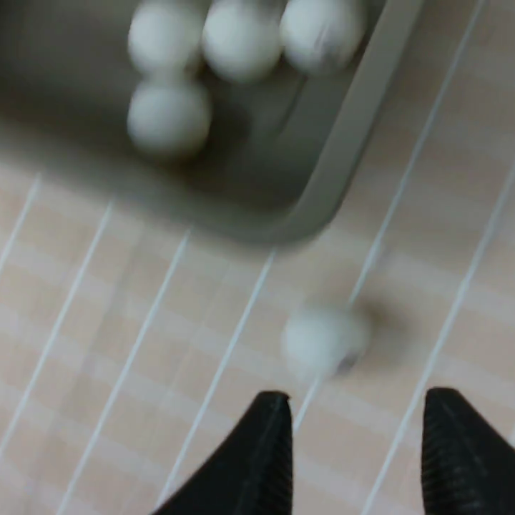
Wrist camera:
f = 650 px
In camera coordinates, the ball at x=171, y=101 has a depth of 0.320 meters.
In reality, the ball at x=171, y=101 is 0.042 meters wide.
